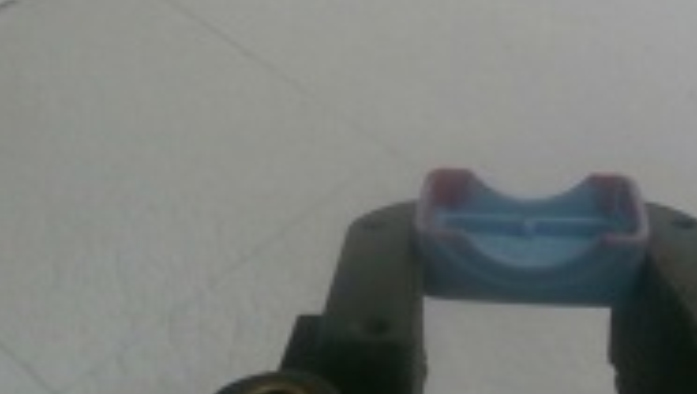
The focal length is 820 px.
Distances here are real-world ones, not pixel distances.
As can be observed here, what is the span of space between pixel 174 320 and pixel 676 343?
105mm

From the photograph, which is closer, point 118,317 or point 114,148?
point 118,317

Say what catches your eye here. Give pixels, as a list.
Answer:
- blue cap [526, 230]

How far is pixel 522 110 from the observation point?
21.3 centimetres

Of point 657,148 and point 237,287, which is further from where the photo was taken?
point 657,148

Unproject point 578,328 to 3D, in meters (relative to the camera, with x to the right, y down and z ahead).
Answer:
(0.048, 0.027, 0.166)

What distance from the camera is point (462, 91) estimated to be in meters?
0.216

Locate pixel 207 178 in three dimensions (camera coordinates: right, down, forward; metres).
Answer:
(-0.030, -0.004, 0.184)

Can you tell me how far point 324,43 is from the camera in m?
0.222

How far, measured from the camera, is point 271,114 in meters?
0.200

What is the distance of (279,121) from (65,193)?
0.050 metres

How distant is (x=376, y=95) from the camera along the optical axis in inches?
8.25

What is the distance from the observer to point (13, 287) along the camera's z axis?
0.520ft

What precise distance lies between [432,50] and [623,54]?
0.197 ft

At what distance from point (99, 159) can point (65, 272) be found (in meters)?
0.031

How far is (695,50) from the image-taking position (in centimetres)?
24.4

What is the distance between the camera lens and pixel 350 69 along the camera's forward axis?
0.709 ft

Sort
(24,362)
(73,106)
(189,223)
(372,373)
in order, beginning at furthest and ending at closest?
(73,106) → (189,223) → (24,362) → (372,373)
